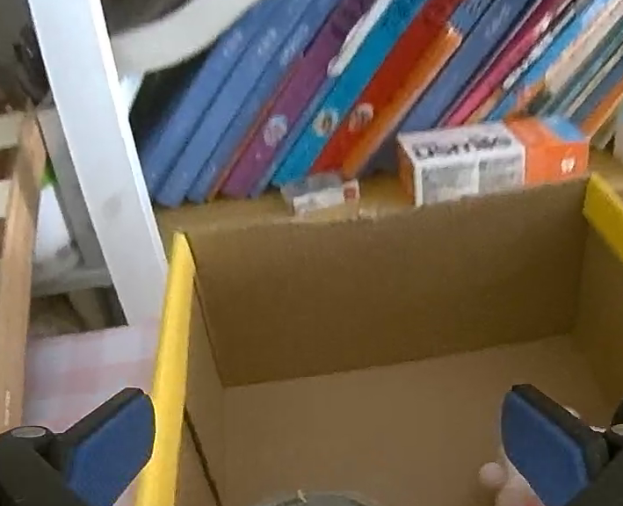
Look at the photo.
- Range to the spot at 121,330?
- 46.5 centimeters
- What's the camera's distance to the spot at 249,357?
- 39.4 centimeters
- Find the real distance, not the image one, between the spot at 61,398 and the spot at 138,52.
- 23.6 centimeters
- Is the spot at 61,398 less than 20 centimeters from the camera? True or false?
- false
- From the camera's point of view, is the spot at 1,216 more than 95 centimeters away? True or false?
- false
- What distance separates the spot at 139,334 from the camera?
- 46.0 centimeters
